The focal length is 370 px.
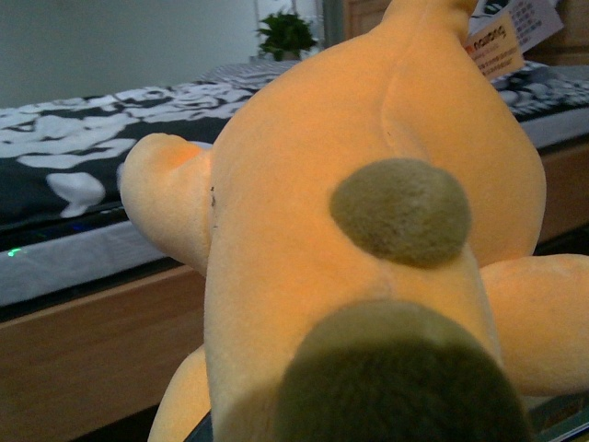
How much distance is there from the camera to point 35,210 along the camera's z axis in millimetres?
362

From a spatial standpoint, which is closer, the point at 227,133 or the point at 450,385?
the point at 450,385

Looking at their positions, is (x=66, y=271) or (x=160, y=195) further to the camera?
(x=66, y=271)

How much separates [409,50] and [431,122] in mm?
29

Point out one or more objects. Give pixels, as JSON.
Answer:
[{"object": "tag", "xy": [497, 47]}]

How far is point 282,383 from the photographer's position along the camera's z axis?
0.06 m

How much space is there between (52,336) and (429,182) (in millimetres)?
427

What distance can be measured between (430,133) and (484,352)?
0.211 feet

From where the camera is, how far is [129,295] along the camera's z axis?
373 millimetres

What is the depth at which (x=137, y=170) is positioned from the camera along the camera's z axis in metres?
0.14

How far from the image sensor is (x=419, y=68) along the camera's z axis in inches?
4.39

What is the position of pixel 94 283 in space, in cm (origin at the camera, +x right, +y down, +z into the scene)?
(-20.4, 5.9, 37.1)

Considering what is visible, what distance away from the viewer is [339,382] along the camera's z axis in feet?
0.18

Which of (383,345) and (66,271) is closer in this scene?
(383,345)

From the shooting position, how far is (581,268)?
9.8cm

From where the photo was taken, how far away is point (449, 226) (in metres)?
0.06

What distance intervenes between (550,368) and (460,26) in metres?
0.12

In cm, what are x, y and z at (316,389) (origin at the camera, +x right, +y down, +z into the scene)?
(0.3, 2.5, 5.7)
